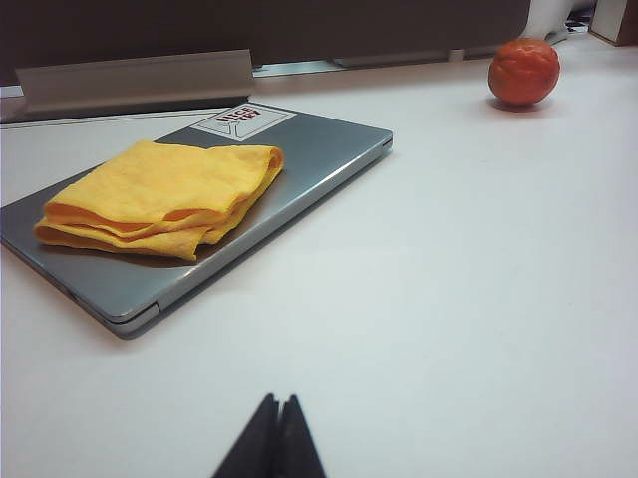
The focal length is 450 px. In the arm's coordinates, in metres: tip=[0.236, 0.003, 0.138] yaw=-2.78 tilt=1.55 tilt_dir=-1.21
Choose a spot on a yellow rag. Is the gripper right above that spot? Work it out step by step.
Yellow rag: pixel (164, 196)
Where the gripper would land: below the image
Offset right in the image ≈ -0.123 m
Offset up in the image ≈ 0.245 m
Image right, in the arm's axes = (cos(yaw), sin(yaw)) = (cos(-2.78), sin(-2.78)) = (-0.935, -0.354)
Image up, in the arm's axes = (-sin(yaw), cos(yaw)) = (0.354, -0.935)
Move = offset right × image right + offset up × image up = -0.123 × (-0.935, -0.354) + 0.245 × (0.354, -0.935) = (0.202, -0.186) m
Target = tip + move = (0.236, 0.003) + (0.202, -0.186) = (0.438, -0.183) m
Length of the move = √(0.202² + (-0.186)²) = 0.275 m
Lined up (within 0.02 m)? 0.275 ≥ 0.02, so no
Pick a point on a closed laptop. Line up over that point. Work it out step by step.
Closed laptop: pixel (320, 149)
Where the gripper would land: below the image
Offset right in the image ≈ -0.010 m
Offset up in the image ≈ 0.370 m
Image right, in the arm's axes = (cos(yaw), sin(yaw)) = (cos(-2.78), sin(-2.78)) = (-0.935, -0.354)
Image up, in the arm's axes = (-sin(yaw), cos(yaw)) = (0.354, -0.935)
Move = offset right × image right + offset up × image up = -0.010 × (-0.935, -0.354) + 0.370 × (0.354, -0.935) = (0.140, -0.342) m
Target = tip + move = (0.236, 0.003) + (0.140, -0.342) = (0.376, -0.339) m
Length of the move = √(0.140² + (-0.342)²) = 0.370 m
Lined up before the move (within 0.02 m)? 0.370 ≥ 0.02, so no
